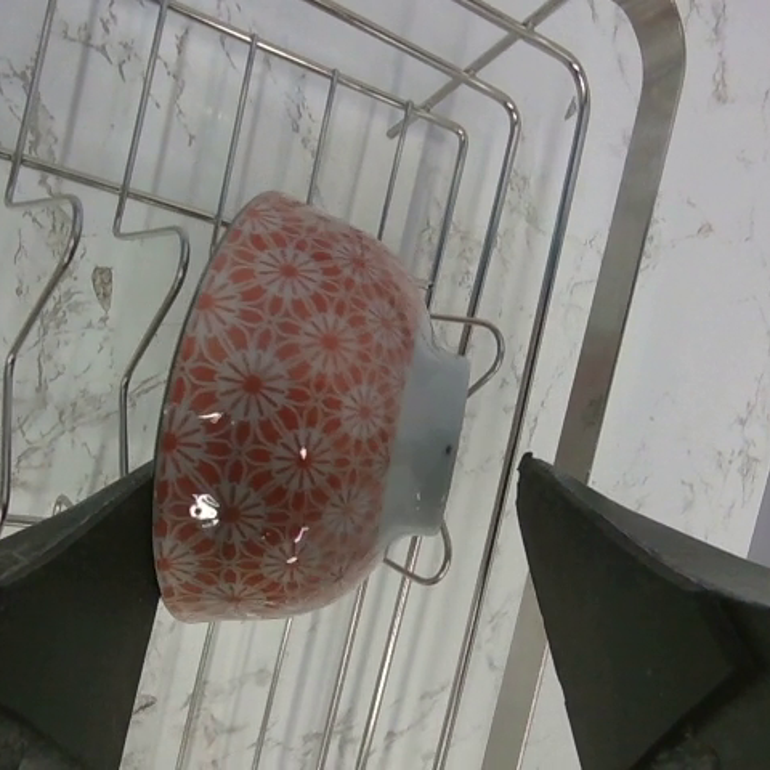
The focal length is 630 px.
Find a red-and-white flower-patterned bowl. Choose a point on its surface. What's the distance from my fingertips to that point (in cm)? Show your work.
Where the fingertips would meet: pixel (345, 474), depth ≈ 14.9 cm
Red-and-white flower-patterned bowl: pixel (312, 421), depth ≈ 12.4 cm
Forward = object depth − fingertip depth = 12.4 − 14.9 = -2.5 cm
Right of the fingertips ≈ -0.6 cm
Down from the fingertips ≈ -1.4 cm
Total distance = √(forward² + right² + down²) = √((-2.5)² + (-0.6)² + (-1.4)²) = 2.9 cm
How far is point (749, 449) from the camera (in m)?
0.38
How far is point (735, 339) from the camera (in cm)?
36.6
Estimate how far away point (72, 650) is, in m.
0.10
